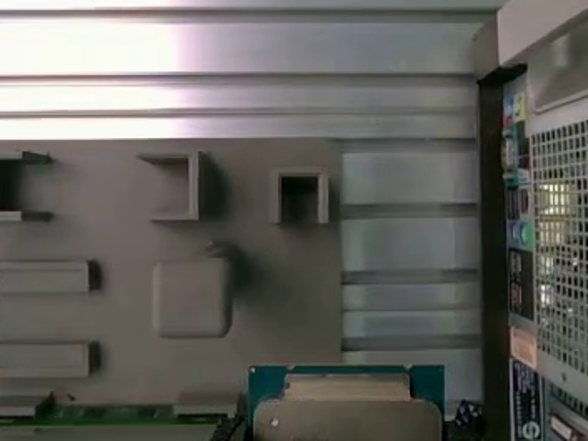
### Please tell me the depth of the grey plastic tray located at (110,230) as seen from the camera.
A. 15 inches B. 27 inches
A.

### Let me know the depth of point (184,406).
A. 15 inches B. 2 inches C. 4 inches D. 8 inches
A.

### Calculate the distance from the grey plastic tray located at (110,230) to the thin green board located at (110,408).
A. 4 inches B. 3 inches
A.

